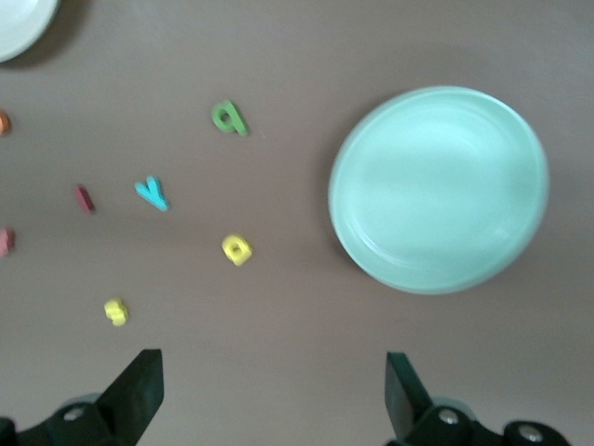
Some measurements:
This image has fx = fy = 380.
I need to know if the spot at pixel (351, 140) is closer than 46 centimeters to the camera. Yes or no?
Yes

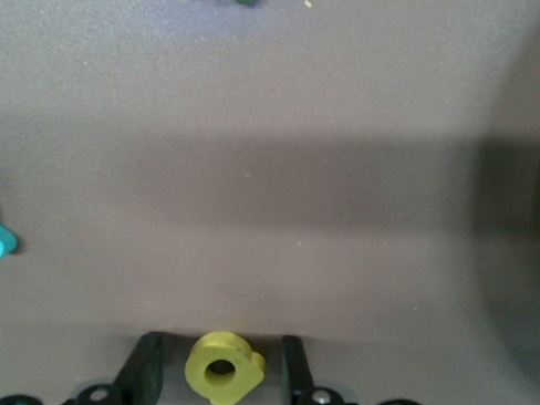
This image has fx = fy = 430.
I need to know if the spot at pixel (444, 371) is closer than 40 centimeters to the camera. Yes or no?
Yes

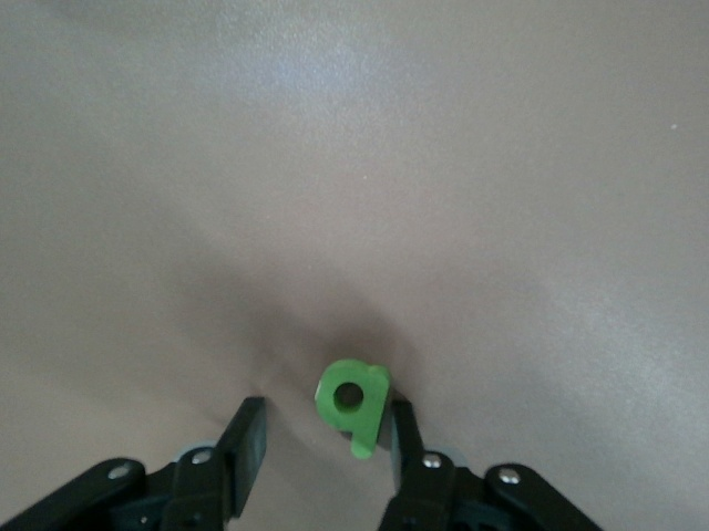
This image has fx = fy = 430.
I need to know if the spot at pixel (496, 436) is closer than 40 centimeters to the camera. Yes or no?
Yes

